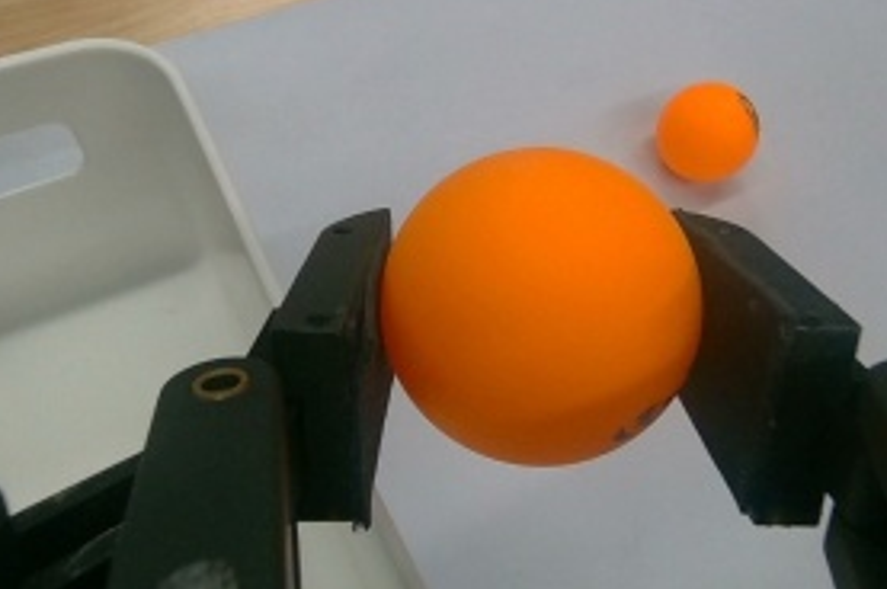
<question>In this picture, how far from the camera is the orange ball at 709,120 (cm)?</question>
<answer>~27.0 centimetres.</answer>
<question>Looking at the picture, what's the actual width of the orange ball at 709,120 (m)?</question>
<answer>~0.038 metres.</answer>
